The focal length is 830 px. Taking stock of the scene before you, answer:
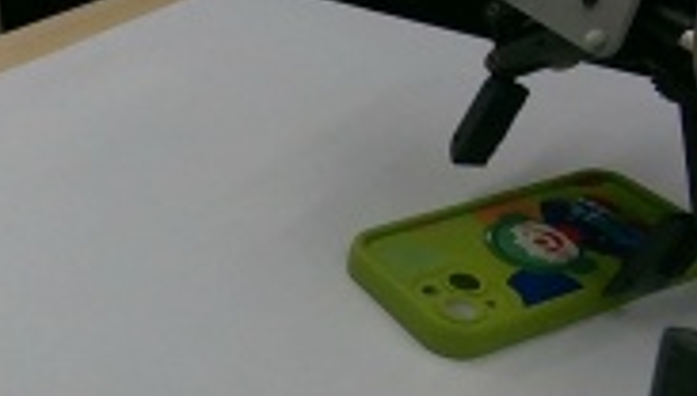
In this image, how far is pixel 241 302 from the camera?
33.3 cm

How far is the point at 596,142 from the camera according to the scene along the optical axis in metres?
0.492

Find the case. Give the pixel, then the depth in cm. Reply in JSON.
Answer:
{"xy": [531, 260], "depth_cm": 36.6}

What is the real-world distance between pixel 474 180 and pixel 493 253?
0.276 feet

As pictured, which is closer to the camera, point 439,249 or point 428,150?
point 439,249

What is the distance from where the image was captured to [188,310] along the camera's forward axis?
1.067 ft

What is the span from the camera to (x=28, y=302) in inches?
12.37

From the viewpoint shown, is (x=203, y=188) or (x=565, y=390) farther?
(x=203, y=188)

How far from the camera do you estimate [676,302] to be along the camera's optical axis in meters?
0.372

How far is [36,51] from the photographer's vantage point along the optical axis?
58.0 cm

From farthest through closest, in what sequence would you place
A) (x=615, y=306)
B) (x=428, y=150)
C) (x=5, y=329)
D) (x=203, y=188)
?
(x=428, y=150) > (x=203, y=188) > (x=615, y=306) > (x=5, y=329)

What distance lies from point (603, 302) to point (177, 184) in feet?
0.651

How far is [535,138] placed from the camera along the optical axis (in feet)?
1.605

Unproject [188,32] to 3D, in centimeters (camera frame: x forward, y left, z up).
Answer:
(59.3, 11.4, 11.7)

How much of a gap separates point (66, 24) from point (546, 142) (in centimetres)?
37.0

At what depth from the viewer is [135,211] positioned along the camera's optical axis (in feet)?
1.259

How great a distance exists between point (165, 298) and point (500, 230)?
0.150m

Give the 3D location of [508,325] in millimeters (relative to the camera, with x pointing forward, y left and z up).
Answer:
(327, -58, -49)
